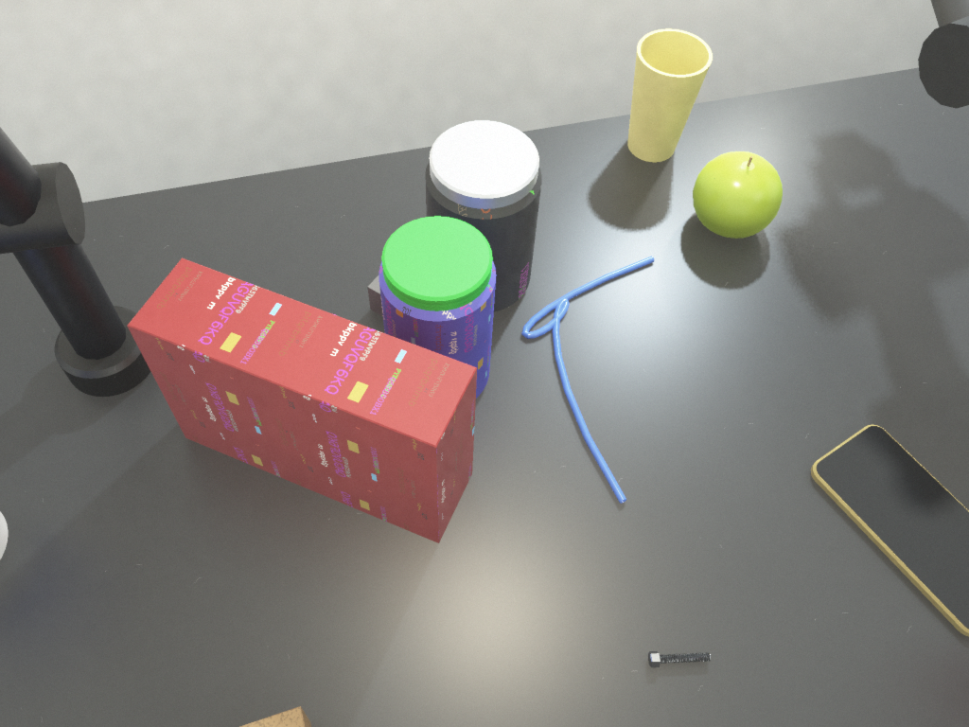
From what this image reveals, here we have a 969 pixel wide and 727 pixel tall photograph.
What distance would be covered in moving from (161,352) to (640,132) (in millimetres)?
497

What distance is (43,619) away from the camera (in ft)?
1.969

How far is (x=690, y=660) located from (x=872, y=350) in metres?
0.324

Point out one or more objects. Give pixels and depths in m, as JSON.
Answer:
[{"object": "jar", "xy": [441, 291], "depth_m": 0.581}, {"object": "box", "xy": [312, 397], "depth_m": 0.531}]

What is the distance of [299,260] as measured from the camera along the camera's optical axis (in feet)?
2.563

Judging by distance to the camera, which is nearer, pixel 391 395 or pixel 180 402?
pixel 391 395

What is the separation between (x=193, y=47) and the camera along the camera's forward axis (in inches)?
41.32

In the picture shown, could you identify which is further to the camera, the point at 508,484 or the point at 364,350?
the point at 508,484

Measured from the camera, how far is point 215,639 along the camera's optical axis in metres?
0.597

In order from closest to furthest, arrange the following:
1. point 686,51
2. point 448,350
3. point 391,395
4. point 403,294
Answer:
point 391,395
point 403,294
point 448,350
point 686,51

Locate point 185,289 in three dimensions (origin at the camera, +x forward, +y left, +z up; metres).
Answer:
(0.573, 0.195, 0.048)

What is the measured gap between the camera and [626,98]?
4.271 ft

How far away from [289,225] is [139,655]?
0.390m

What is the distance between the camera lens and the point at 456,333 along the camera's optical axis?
1.996 feet

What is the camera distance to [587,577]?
2.063 feet

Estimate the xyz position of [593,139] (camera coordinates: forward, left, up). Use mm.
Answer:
(880, -109, 224)

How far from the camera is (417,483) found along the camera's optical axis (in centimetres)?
56.8

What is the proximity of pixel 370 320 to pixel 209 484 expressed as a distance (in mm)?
190
